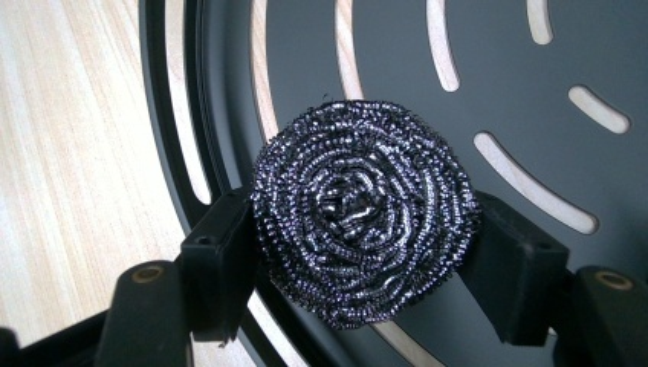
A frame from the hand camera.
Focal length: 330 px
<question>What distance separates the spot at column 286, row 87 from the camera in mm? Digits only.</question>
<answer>151</answer>
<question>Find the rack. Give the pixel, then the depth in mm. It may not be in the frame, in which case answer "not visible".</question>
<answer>column 497, row 69, 138 mm</answer>
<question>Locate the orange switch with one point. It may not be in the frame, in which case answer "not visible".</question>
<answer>not visible</answer>
